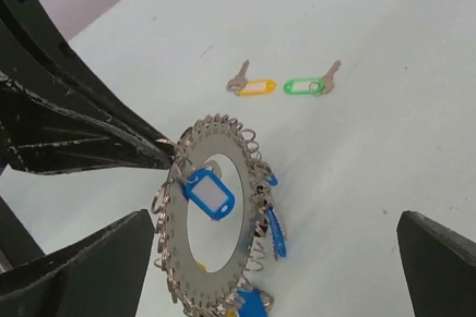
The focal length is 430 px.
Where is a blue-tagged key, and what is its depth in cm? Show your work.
Position in the image: (203, 187)
Endpoints: (190, 174), (229, 213)
Apparent size = √((229 − 190)² + (213 − 174)²) = 55 px
Physical size ≈ 3.7 cm
Depth = focal length × physical size ÷ apparent size = 430 × 3.7 ÷ 55 = 28.9 cm
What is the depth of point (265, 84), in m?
0.52
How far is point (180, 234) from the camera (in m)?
0.26
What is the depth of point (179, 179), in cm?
26.4
